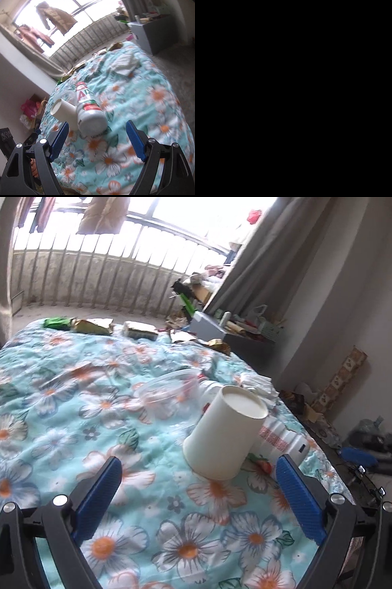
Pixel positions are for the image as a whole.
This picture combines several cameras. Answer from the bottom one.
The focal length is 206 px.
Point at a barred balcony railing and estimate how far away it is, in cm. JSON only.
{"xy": [98, 280], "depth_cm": 168.2}
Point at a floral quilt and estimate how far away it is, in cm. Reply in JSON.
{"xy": [31, 424], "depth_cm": 16.4}
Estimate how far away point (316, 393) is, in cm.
170.5
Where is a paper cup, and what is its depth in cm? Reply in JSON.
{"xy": [226, 437], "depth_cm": 19.5}
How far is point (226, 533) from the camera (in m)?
0.165
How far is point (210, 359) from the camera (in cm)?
43.7
